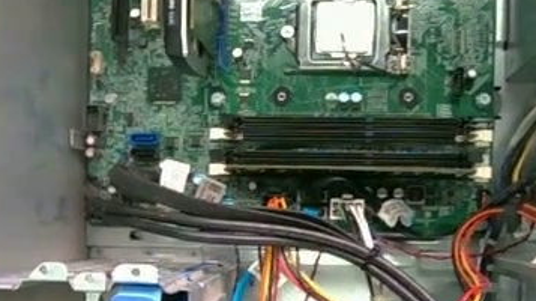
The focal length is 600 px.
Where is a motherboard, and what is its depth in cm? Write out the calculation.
Location: (293, 12)
Opposite edges: (92, 49), (494, 49)
Apparent size = 494 - 92 = 402 px
Physical size ≈ 24.2 cm
Depth = focal length * physical size / apparent size = 600 * 24.2 / 402 = 36.1 cm
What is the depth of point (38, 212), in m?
0.313
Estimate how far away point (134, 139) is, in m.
0.358
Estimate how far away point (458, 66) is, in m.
0.337
